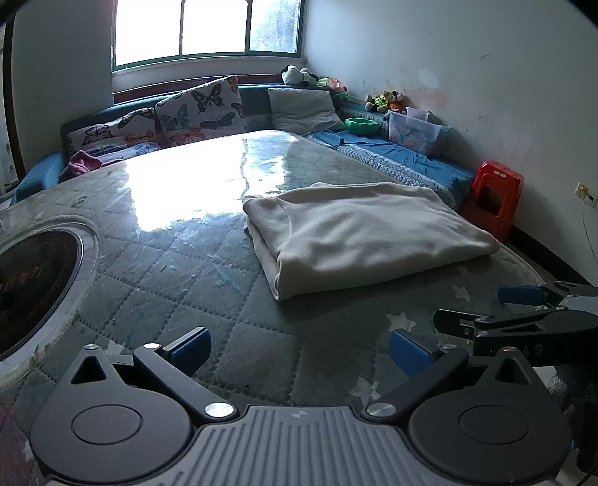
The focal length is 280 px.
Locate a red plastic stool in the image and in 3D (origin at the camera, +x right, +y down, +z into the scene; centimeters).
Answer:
(493, 198), at (123.0, -41.1, 141.2)

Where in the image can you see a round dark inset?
[34, 292]

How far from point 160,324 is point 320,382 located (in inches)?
4.98

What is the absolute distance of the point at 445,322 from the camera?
18.1 cm

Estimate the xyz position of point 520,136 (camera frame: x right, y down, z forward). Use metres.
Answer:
(1.458, -0.840, 1.254)

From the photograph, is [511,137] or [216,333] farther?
[511,137]

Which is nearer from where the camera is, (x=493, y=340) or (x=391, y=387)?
(x=493, y=340)

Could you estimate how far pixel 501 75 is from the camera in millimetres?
1152

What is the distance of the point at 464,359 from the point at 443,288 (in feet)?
0.613

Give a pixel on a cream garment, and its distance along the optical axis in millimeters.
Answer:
(359, 232), 262 millimeters

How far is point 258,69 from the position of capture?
233.2 cm

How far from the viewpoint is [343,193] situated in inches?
13.09

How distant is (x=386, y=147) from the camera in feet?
5.686

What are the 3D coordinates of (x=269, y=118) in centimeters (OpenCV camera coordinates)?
(-24.2, -113.8, 196.4)

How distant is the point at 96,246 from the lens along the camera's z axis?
0.260m

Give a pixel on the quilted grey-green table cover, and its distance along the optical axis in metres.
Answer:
(194, 284), 0.229 metres

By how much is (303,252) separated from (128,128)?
174.8 centimetres

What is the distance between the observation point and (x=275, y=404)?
0.507ft

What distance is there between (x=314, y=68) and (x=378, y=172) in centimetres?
282.8

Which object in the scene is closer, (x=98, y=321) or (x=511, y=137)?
(x=98, y=321)

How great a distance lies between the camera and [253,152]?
1.693 ft
